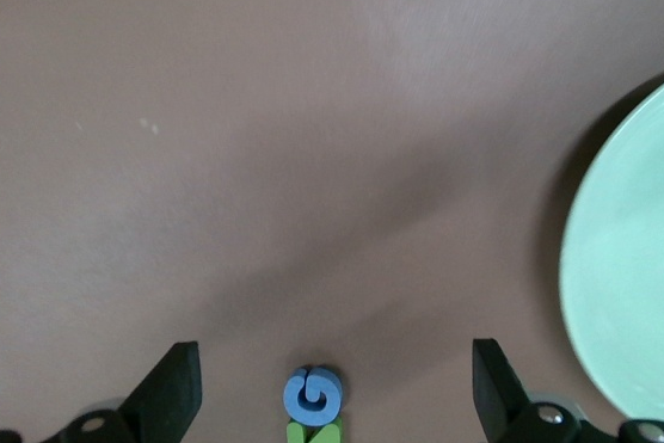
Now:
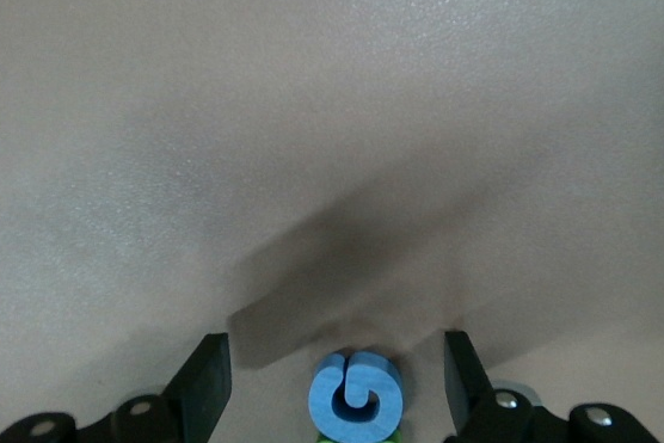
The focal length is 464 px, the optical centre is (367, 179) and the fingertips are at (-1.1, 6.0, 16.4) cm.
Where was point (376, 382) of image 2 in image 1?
[325, 387]
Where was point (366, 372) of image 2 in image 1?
[318, 380]
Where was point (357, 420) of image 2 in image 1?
[313, 410]
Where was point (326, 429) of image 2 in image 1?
[294, 414]
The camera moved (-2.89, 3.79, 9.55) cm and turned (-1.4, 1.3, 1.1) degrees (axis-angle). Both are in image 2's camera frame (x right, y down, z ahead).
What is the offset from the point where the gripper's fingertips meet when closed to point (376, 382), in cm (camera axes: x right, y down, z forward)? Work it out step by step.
Same point in image 1: (325, 387)
Lens distortion: small
Corrected for the turn = (325, 387) rotated by (1.4, -1.3, -1.1) degrees = (319, 375)
Parallax in x = 319 - 376 = -57 px
Pixels from centre = 319 - 367 = -48 px
Depth = (focal length × move right - pixels from centre × move ahead) / parallax = (464 × (-2.89) - (-48) × 9.55) / (-57) = (-1340.96 - (-458.4)) / (-57) = -882.56 / (-57) = 15.5 cm
Right of the camera = (x - centre x) × depth / focal length = (376 - 367) × 15.5 / 464 = 0.3 cm
Down from the camera = (y - centre y) × depth / focal length = (382 - 179) × 15.5 / 464 = 6.8 cm
Offset = (right, down, depth) - fingertips = (0.3, 6.8, 15.5) - (-1.1, 6.0, 16.4) = (1.4, 0.8, -0.9) cm
Between the fingers? yes
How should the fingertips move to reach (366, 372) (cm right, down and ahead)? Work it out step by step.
Same point in image 1: (318, 380)
Lens distortion: small
Corrected for the turn = (318, 380) rotated by (1.4, -1.3, -1.1) degrees = (312, 368)
Parallax in x = 312 - 366 = -54 px
Pixels from centre = 312 - 367 = -55 px
Depth = (focal length × move right - pixels from centre × move ahead) / parallax = (464 × (-2.89) - (-55) × 9.55) / (-54) = (-1340.96 - (-525.25)) / (-54) = -815.71 / (-54) = 15.1 cm
Right of the camera = (x - centre x) × depth / focal length = (366 - 367) × 15.1 / 464 = 0.0 cm
Down from the camera = (y - centre y) × depth / focal length = (372 - 179) × 15.1 / 464 = 6.3 cm
Offset = (right, down, depth) - fingertips = (0.0, 6.3, 15.1) - (-1.1, 6.0, 16.4) = (1.1, 0.3, -1.3) cm
Between the fingers? yes
